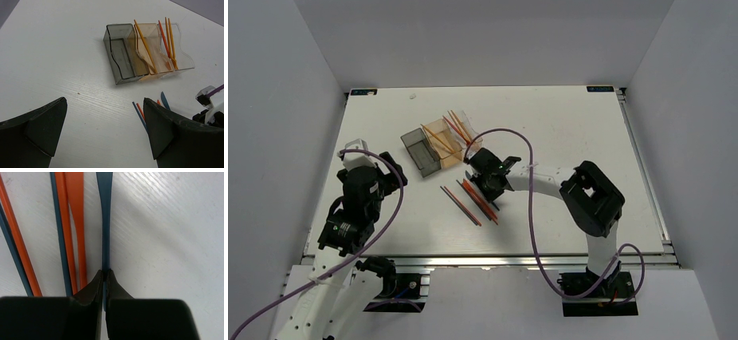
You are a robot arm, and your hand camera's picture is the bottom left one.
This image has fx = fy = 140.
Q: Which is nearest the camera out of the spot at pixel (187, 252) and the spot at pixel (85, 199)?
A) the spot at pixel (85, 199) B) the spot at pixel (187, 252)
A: A
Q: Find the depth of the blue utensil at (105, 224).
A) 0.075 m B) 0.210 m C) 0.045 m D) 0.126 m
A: D
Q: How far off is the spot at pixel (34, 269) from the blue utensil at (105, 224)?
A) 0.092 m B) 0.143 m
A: A
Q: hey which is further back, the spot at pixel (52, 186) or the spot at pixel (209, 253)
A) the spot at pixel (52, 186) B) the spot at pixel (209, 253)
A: B
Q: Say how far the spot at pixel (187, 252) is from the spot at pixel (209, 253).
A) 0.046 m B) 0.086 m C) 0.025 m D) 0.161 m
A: C
